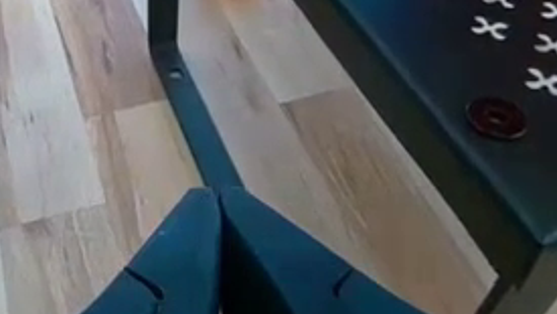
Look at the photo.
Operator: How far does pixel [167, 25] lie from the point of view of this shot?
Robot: Approx. 31 cm
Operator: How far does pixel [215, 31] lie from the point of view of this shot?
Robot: Approx. 34 cm
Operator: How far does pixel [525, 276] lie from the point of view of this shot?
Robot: Approx. 11 cm
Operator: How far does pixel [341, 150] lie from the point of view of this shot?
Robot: Approx. 29 cm
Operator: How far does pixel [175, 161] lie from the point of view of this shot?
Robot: Approx. 28 cm
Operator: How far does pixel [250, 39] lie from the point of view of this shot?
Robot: Approx. 34 cm
